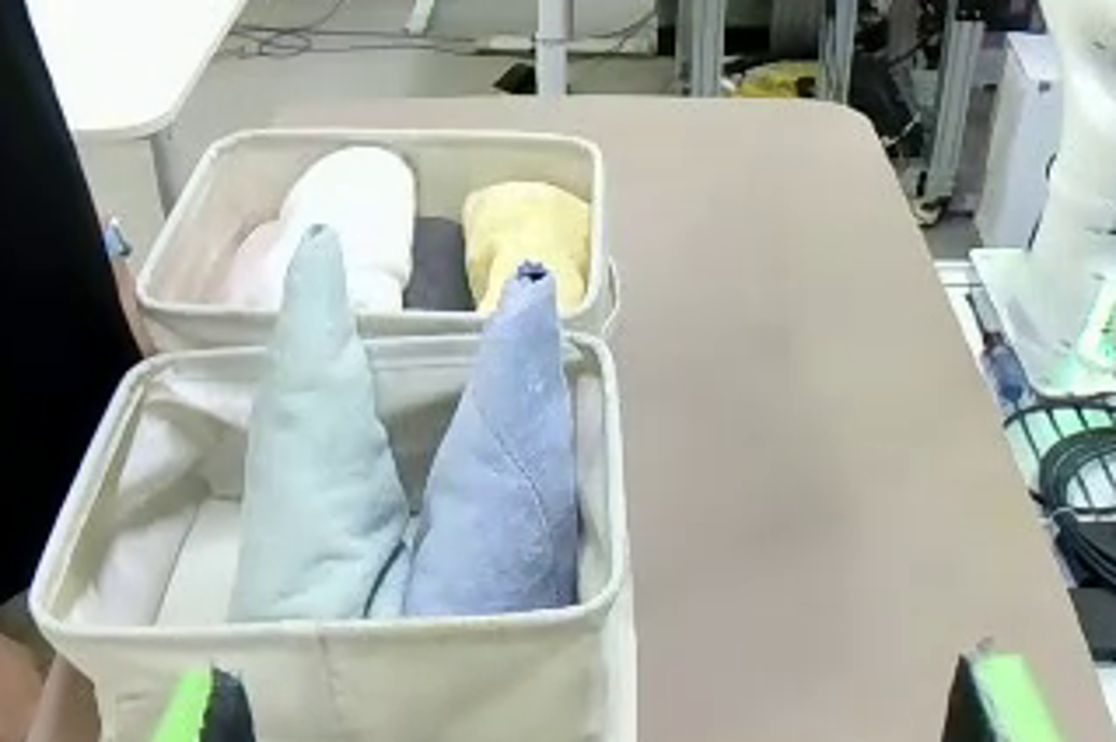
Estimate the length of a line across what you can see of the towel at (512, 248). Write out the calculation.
Real size ≈ 8.3 cm
Opposite edges: (467, 248), (589, 248)
Size in the image = 589 - 467 = 122 px
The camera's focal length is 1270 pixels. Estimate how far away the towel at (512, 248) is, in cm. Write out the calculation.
Depth = focal length * real size / size in the image = 1270 * 8.3 / 122 = 86.4 cm
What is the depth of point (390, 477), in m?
0.66
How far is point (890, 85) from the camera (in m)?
2.95
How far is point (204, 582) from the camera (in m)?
0.71
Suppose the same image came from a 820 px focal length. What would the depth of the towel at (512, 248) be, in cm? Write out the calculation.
Depth = focal length * real size / size in the image = 820 * 8.3 / 122 = 55.8 cm
